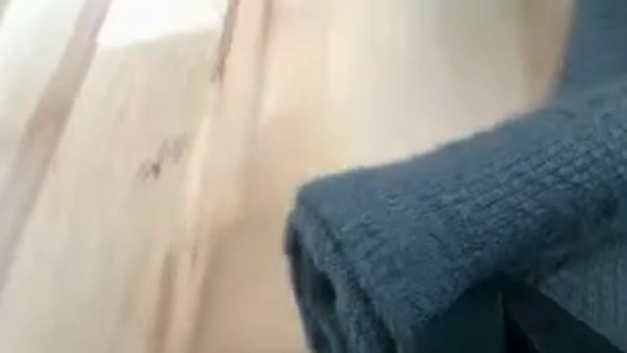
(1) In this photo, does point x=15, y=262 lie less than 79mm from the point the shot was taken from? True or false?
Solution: False.
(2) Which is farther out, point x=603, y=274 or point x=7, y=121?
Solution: Point x=7, y=121.
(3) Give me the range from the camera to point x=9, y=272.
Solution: 185mm.
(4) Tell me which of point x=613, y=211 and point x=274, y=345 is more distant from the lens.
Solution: Point x=274, y=345.
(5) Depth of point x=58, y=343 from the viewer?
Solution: 166mm.
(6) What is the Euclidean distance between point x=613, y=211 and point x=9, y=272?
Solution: 149mm.
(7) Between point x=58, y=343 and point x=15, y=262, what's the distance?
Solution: 31mm.
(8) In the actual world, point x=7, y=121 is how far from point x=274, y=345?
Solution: 125mm.
